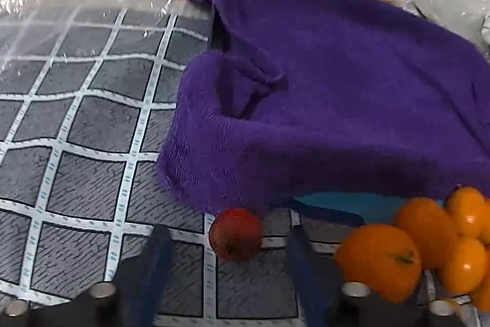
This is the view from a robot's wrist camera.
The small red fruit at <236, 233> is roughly 2.3 cm across.
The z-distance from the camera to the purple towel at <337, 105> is 19.4 cm.
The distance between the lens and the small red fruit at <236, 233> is 12.0 cm.
